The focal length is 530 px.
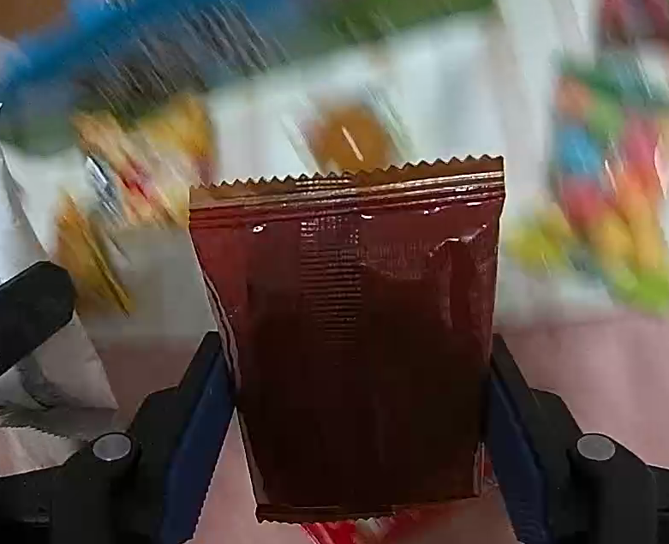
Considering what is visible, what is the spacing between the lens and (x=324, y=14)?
0.242m

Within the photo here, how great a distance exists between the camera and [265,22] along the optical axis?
0.798 ft

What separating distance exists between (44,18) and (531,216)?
1.260 ft

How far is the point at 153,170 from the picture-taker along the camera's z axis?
0.308 meters

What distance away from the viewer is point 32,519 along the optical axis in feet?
0.224

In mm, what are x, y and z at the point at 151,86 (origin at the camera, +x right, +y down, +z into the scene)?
(-111, -108, 290)

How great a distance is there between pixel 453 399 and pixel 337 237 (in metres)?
0.043

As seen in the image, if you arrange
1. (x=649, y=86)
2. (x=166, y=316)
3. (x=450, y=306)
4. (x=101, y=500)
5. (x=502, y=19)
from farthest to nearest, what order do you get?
(x=166, y=316) > (x=502, y=19) > (x=649, y=86) > (x=450, y=306) > (x=101, y=500)

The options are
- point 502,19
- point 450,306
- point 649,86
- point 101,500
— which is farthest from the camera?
point 502,19

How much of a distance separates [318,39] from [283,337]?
0.206m

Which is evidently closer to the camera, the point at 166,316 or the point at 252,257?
the point at 252,257

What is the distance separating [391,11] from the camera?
0.792 feet

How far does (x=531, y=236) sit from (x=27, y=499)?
20.0 centimetres

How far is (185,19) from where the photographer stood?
9.15 inches

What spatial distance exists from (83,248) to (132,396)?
0.342 feet

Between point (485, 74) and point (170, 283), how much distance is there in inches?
8.09

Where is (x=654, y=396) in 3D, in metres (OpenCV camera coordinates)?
(0.127, 0.054, 0.182)

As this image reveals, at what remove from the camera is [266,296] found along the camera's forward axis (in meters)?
0.105

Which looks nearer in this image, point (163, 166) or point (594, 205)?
point (594, 205)

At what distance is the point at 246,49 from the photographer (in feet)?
0.869

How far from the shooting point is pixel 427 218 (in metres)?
0.097

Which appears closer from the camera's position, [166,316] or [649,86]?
[649,86]

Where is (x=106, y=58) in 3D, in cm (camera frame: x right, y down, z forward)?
(-12.7, -11.4, 25.6)
